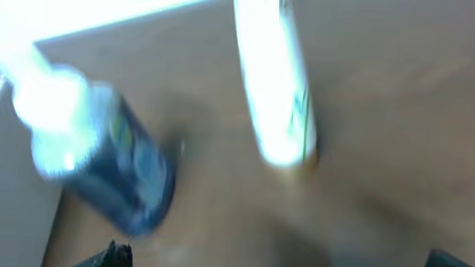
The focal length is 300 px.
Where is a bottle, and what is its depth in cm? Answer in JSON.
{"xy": [272, 62], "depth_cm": 17.3}
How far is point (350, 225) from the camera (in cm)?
22.3
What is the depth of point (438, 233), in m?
0.208
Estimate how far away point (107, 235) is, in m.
0.254
